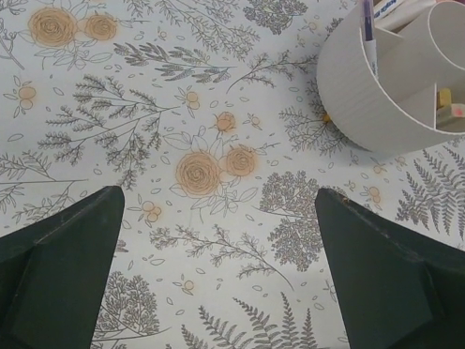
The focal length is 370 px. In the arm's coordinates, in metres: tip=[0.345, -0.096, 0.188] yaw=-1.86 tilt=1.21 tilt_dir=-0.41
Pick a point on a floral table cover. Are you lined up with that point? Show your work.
Floral table cover: at (137, 56)
Spot straight below the gripper: (162, 234)
Error right in the picture: about -0.032 m
Error up in the picture: about 0.156 m
Picture right, in the arm's axes = (cos(yaw), sin(yaw)) = (cos(-1.86), sin(-1.86)) = (-0.285, -0.958)
Picture up, in the arm's axes = (-sin(yaw), cos(yaw)) = (0.958, -0.285)
Move = error right * picture right + error up * picture up = -0.032 * (-0.285, -0.958) + 0.156 * (0.958, -0.285) = (0.159, -0.014) m
Goal = tip + move = (0.345, -0.096) + (0.159, -0.014) = (0.504, -0.110) m
Distance to move = sqrt(0.159^2 + (-0.014)^2) = 0.160 m
Lined up (within 0.02 m)? 0.160 >= 0.02, so no
